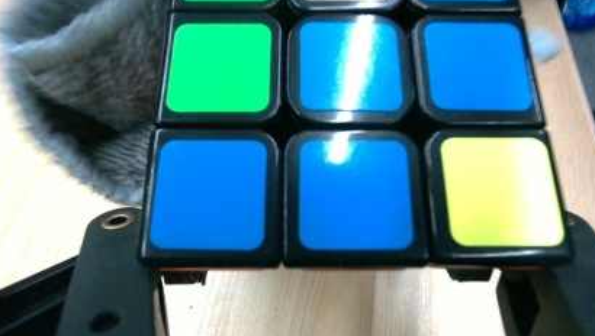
How far is pixel (34, 194) from where the picture was taken? Answer in mm. Reply in plain English.
The scene depth at pixel (34, 194) is 203 millimetres.
Distance, pixel (491, 287) to pixel (264, 19)? Answer in mm. Reply in plain English.
The segment joining pixel (491, 287) and pixel (264, 19) has a length of 146 millimetres.
What's the camera depth reading for pixel (269, 113)? Answer in mm. Reply in plain English.
Measured from the camera, pixel (269, 113) is 65 millimetres away.
